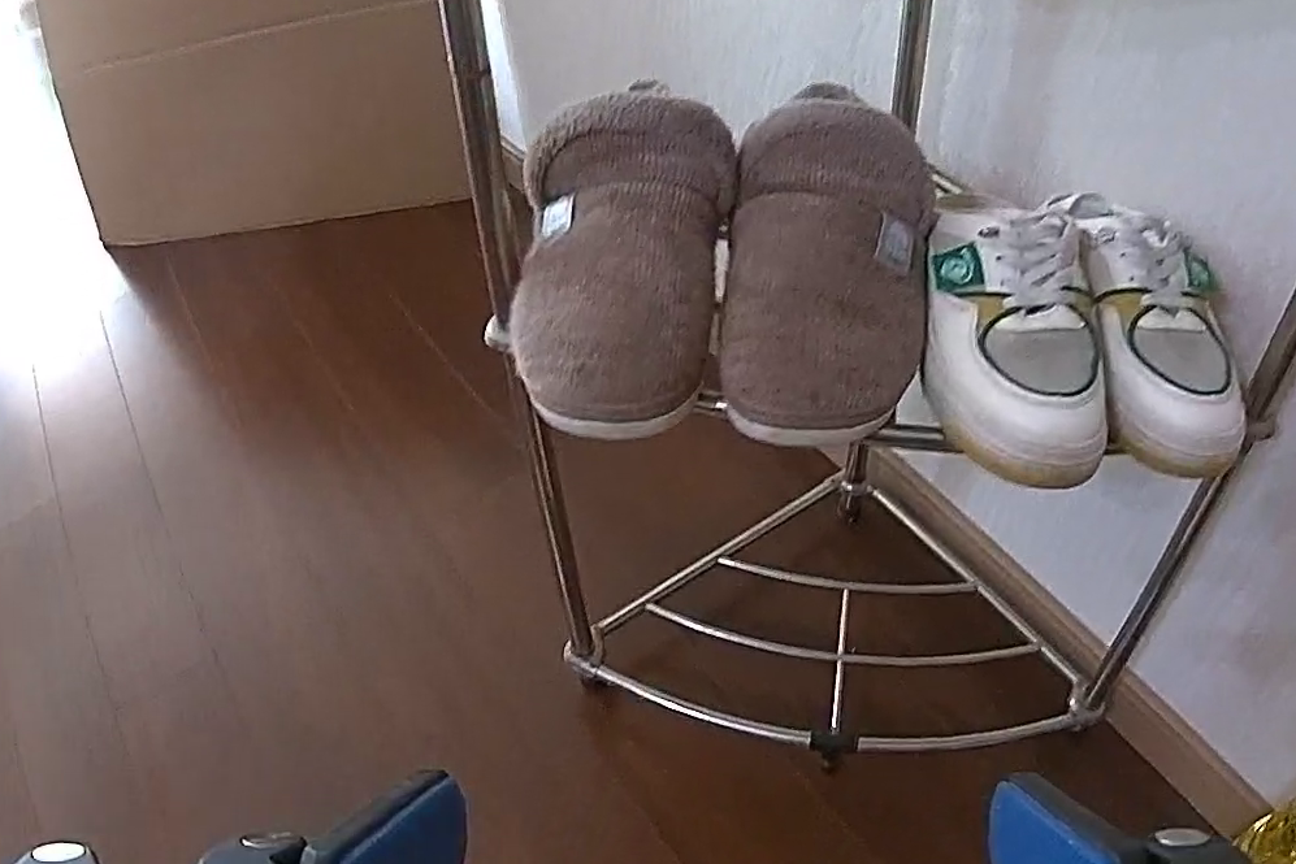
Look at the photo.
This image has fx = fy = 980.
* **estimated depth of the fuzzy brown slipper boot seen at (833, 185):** 0.501 m
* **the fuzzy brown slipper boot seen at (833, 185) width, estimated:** 0.106 m
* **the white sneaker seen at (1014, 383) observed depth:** 0.483 m
